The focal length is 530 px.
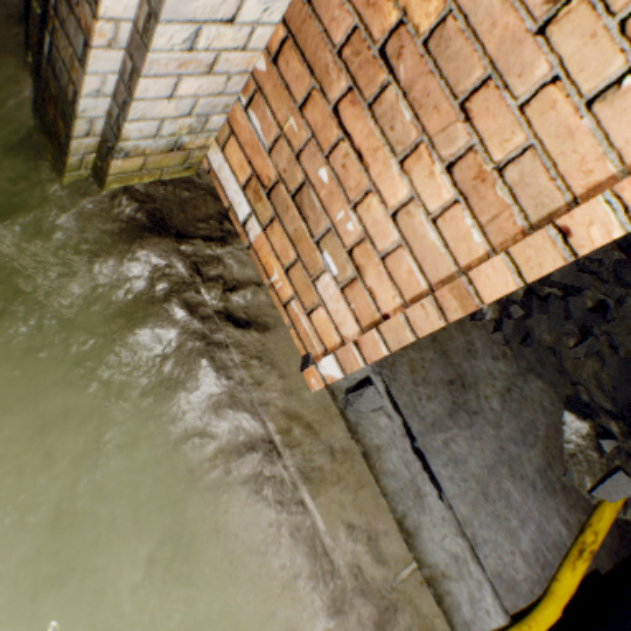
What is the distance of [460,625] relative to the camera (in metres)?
1.77

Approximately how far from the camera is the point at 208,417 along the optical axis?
1.62 m

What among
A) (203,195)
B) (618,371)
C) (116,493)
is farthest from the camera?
(618,371)

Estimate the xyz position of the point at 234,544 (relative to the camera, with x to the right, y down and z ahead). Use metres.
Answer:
(-0.25, 0.70, 1.55)

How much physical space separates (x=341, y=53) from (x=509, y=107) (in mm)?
477

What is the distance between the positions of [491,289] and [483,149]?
0.98 ft

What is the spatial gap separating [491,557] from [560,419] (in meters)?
0.82

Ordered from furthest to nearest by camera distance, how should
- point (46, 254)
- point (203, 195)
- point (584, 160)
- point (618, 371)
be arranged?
1. point (618, 371)
2. point (203, 195)
3. point (46, 254)
4. point (584, 160)

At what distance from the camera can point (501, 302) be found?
2.56m

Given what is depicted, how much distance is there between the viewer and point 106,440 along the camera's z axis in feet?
5.14

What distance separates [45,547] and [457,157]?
153cm

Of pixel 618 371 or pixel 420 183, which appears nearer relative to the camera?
pixel 420 183

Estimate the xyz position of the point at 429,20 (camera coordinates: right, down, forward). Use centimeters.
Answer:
(23, -62, 119)

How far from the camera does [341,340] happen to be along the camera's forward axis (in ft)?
5.51

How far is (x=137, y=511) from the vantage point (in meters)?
1.54

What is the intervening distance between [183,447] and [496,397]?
4.61ft

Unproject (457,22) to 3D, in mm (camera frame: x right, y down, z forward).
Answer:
(282, -596, 1150)

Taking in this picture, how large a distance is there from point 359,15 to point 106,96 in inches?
27.8

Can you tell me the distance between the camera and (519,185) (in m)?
1.15

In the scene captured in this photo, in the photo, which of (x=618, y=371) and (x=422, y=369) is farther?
(x=618, y=371)

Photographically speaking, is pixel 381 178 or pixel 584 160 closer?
pixel 584 160

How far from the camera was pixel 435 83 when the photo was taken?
122 cm

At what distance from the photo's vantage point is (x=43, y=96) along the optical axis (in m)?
1.59
